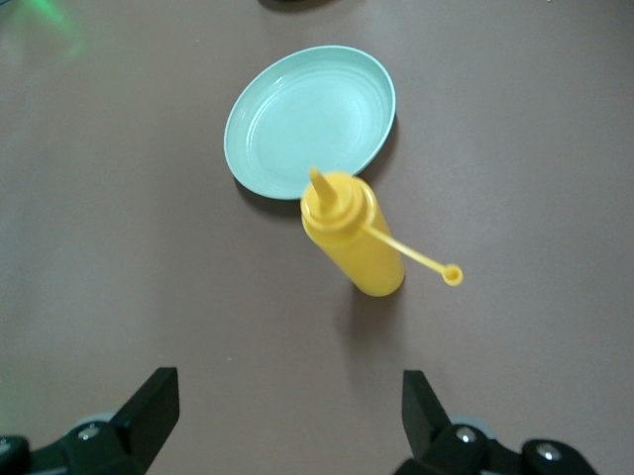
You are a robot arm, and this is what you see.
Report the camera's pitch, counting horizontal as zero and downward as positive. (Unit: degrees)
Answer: 61 deg
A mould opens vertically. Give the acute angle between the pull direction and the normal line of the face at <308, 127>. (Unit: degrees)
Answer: 1 deg
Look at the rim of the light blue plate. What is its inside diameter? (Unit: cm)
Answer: 19 centimeters
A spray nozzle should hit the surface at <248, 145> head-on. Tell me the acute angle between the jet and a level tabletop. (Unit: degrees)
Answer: 65 deg
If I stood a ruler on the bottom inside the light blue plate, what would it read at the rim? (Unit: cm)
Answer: 2 centimeters
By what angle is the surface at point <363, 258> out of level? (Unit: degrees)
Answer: 90 deg
